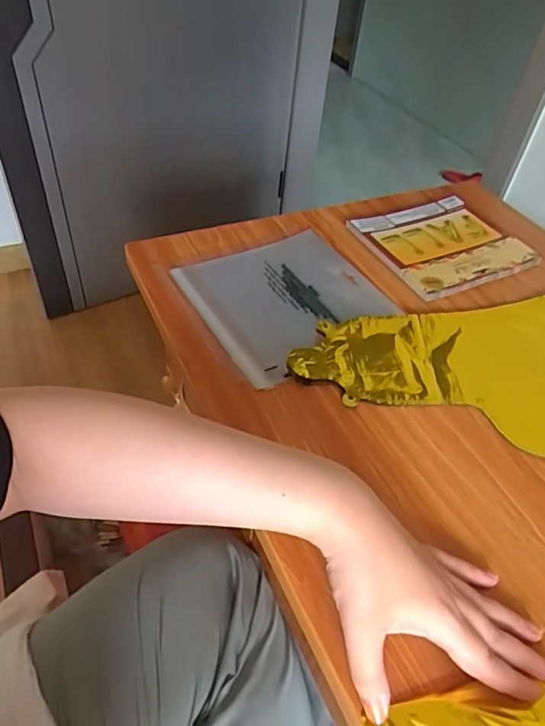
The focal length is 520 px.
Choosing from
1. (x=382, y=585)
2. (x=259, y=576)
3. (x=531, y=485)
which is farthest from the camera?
(x=259, y=576)

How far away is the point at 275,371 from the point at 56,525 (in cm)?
81.9

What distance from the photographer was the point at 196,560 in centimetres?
51.5

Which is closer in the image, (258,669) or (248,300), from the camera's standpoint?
(258,669)

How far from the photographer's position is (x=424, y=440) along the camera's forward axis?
455 millimetres

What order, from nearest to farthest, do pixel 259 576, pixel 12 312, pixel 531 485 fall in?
pixel 531 485
pixel 259 576
pixel 12 312

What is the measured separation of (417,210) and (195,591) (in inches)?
21.71

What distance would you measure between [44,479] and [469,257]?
1.770 ft

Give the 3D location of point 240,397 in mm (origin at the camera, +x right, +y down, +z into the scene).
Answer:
(-30, 32, 478)

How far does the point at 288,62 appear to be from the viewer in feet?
4.70

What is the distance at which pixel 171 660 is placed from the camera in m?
0.48

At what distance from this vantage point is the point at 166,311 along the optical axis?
539 millimetres

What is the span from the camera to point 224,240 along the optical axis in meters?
0.63

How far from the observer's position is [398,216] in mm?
698

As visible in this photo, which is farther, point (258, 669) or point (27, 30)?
point (27, 30)

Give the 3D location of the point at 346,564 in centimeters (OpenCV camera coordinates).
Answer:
(4.5, 12.2, 31.4)

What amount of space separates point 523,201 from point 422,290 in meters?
0.55

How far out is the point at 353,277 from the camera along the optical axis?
0.61 m

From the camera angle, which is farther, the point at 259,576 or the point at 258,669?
the point at 259,576

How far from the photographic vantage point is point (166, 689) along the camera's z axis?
0.47 m

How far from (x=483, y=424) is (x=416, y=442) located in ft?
0.22

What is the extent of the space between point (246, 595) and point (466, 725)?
236 millimetres

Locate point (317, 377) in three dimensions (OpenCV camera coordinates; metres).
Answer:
(0.042, 0.013, 0.489)
